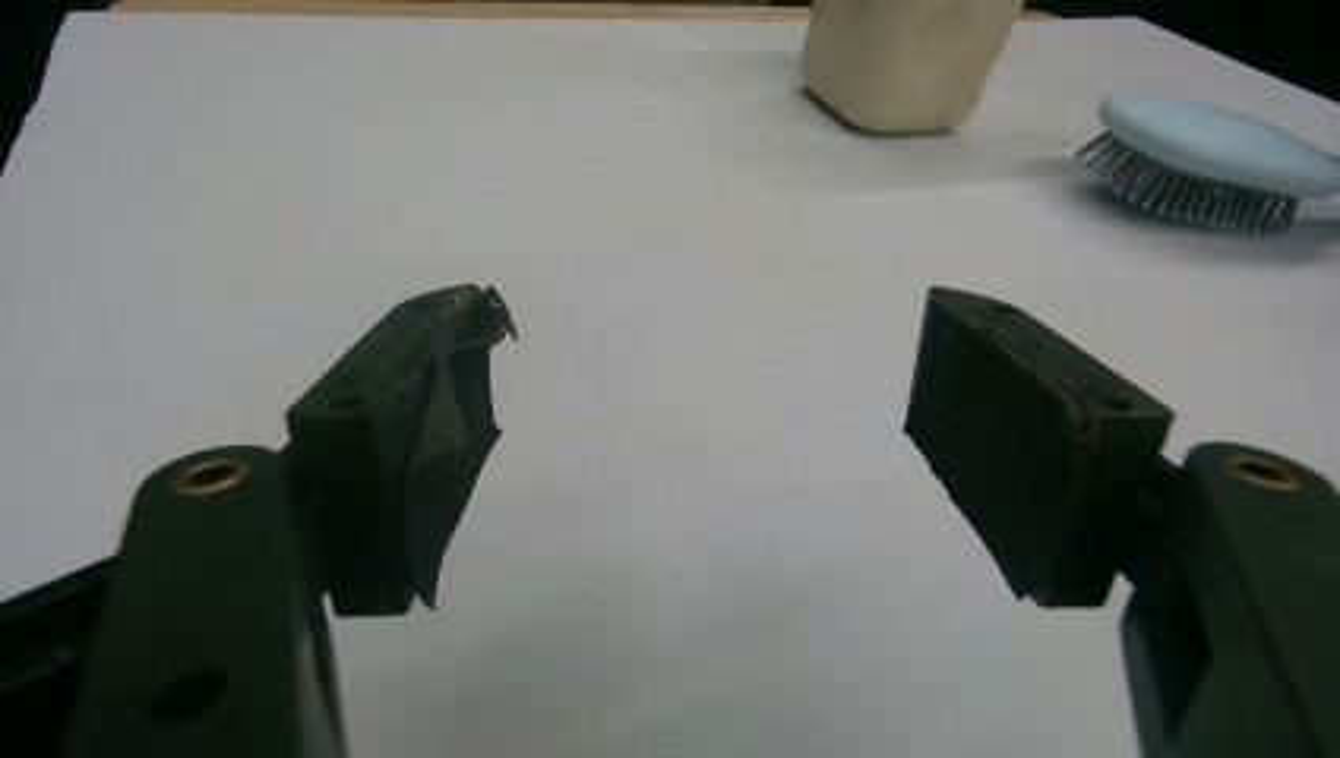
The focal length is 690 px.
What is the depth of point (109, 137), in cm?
25.7
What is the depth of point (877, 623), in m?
0.152
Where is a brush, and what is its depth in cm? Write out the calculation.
Location: (1208, 165)
Endpoints: (1192, 222), (1224, 113)
Size in the image = sqrt((1224 - 1192)**2 + (222 - 113)**2) = 114 px
Actual size ~ 5.3 cm
Depth = focal length * actual size / size in the image = 690 * 5.3 / 114 = 32.1 cm
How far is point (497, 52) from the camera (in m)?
0.373
